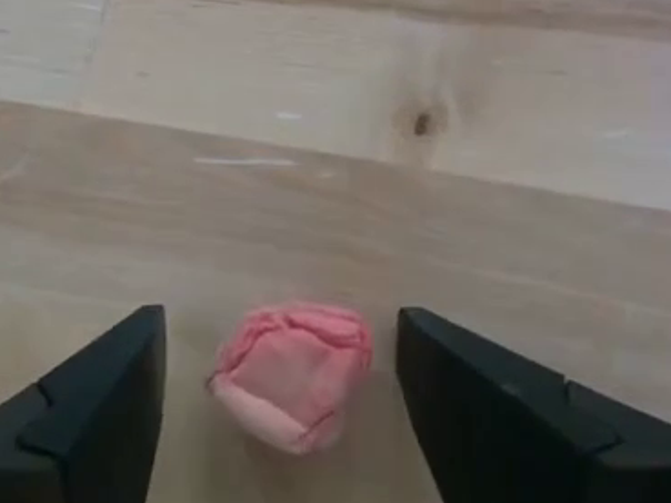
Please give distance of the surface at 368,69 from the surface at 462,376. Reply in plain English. Around 72 mm, point to point.
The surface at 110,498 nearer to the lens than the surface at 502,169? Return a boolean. true
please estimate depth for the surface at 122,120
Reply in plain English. 128 mm or so.
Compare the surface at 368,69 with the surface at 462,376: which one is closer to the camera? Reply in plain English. The surface at 462,376 is closer.
